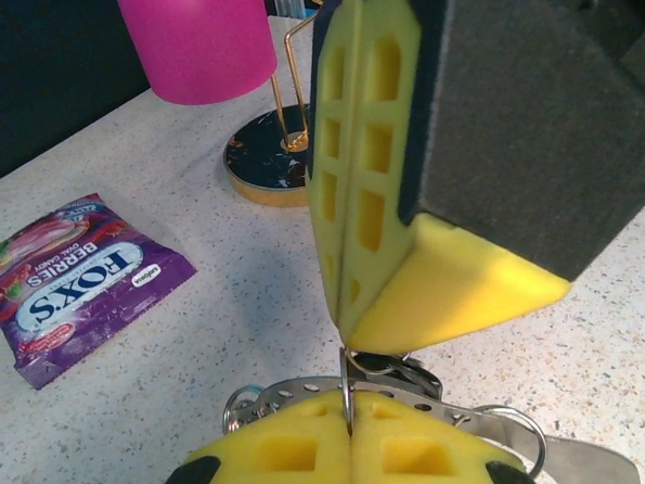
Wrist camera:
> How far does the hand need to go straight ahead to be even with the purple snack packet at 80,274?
Approx. 214 millimetres
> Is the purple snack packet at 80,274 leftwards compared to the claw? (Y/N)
Y
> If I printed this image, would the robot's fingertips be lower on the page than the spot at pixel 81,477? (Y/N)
N
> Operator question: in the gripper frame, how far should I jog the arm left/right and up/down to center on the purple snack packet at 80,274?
213 millimetres left, then 85 millimetres down
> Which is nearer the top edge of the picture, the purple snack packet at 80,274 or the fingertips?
The purple snack packet at 80,274
